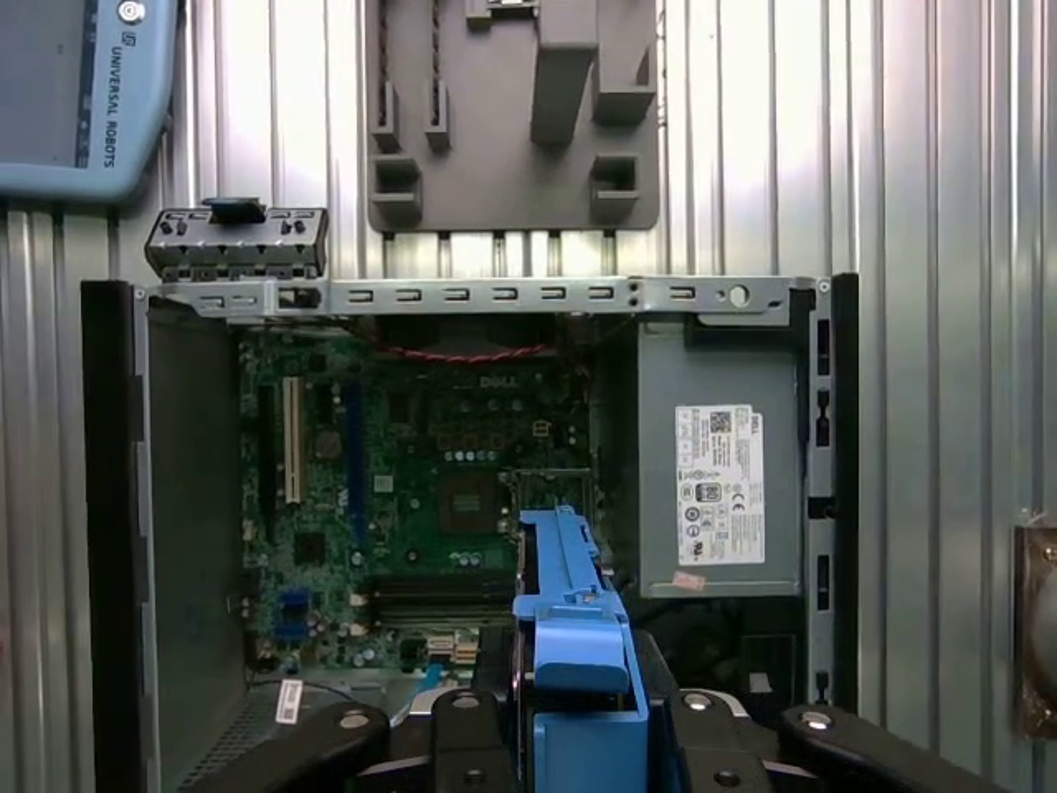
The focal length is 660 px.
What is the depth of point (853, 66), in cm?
47.6
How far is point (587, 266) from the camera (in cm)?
47.5
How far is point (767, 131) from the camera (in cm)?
47.6
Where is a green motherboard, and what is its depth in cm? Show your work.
Pixel: (390, 466)
Edge pixels: (243, 500), (593, 500)
Size in the image = 593 − 243 = 350 px
Actual size ≈ 24.3 cm
Distance = focal length × actual size ÷ size in the image = 660 × 24.3 ÷ 350 = 45.8 cm
